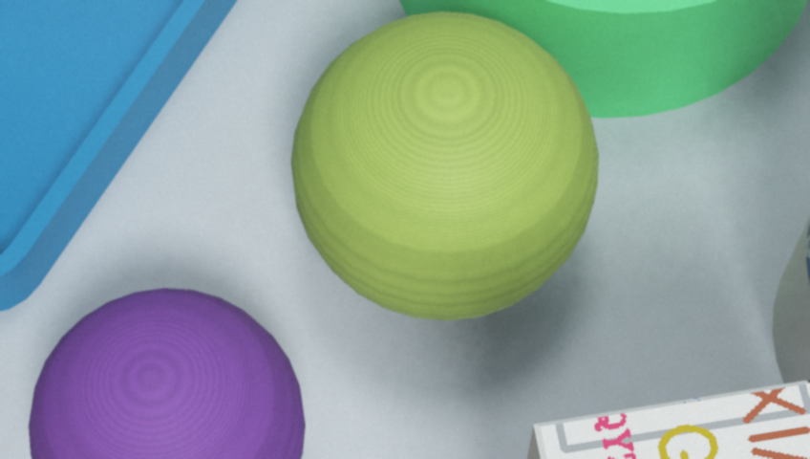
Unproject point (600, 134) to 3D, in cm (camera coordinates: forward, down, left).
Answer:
(44.5, -2.3, -4.7)

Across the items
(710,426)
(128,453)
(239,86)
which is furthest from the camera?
(239,86)

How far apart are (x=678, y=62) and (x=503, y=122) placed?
0.230 feet

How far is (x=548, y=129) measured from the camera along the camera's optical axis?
379 millimetres

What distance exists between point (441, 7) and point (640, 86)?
0.164 ft

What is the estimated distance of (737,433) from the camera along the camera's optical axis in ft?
0.88

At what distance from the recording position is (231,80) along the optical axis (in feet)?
1.48

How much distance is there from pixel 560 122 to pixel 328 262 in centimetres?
5.8

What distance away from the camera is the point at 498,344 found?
1.385ft

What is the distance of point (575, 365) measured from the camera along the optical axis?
420 mm

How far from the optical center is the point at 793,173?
1.445 ft

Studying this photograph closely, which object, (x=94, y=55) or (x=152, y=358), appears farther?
(x=94, y=55)

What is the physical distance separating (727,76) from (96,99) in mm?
151

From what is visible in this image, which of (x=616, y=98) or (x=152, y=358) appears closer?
(x=152, y=358)

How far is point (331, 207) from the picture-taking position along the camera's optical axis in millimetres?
382

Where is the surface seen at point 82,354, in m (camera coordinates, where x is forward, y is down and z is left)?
(0.366, 0.025, 0.064)

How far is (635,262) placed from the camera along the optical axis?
0.43 meters
